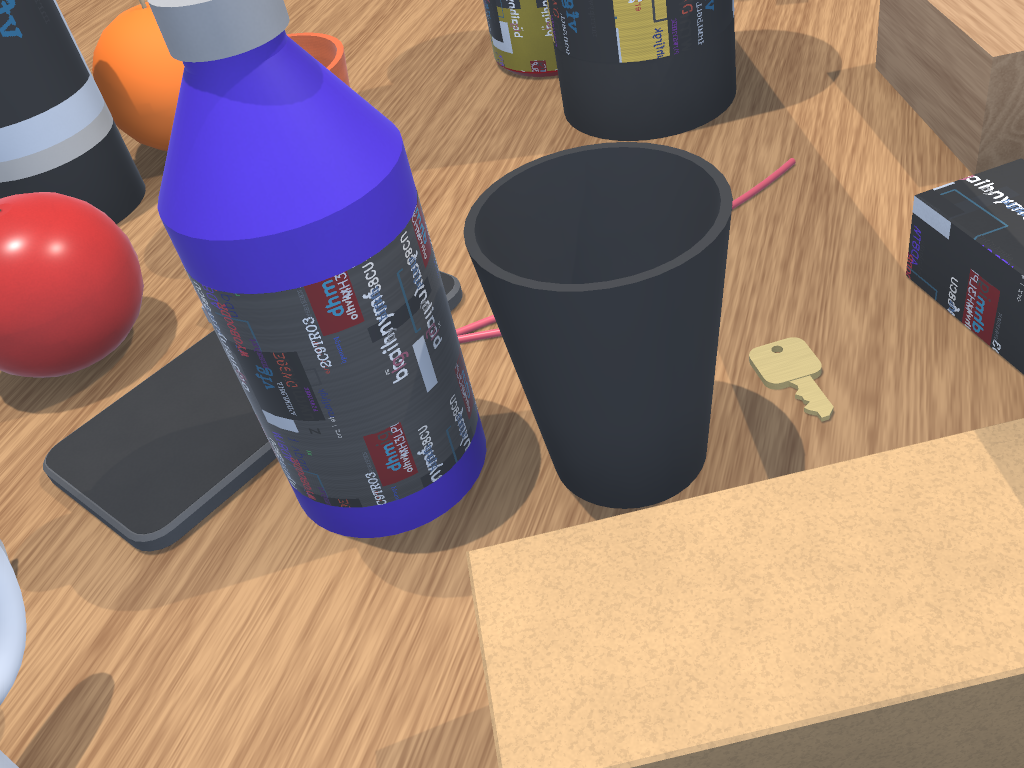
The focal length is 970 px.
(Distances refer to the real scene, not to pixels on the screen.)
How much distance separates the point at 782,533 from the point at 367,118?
0.474 feet

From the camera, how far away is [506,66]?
0.548m

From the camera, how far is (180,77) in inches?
19.78

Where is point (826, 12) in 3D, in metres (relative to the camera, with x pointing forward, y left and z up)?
(0.540, -0.174, 0.206)

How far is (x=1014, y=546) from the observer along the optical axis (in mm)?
196

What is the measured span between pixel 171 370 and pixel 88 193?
0.156 metres

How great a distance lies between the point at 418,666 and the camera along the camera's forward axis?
273 mm

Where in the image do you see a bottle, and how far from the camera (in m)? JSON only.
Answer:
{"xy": [316, 271], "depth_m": 0.245}

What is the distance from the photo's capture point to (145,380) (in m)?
0.383

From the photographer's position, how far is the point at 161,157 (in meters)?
0.554

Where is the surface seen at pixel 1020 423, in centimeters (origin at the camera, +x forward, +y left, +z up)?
(21.9, -11.4, -0.9)

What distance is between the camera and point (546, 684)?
191 mm

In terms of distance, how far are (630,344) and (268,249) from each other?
0.093 meters

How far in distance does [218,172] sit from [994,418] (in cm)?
23.9

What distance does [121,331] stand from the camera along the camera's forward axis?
39.6 centimetres

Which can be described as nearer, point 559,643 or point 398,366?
point 559,643

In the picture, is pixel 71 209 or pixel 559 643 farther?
pixel 71 209

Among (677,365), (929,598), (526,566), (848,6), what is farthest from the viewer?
(848,6)

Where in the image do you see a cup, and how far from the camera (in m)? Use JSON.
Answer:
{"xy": [616, 338], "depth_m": 0.245}
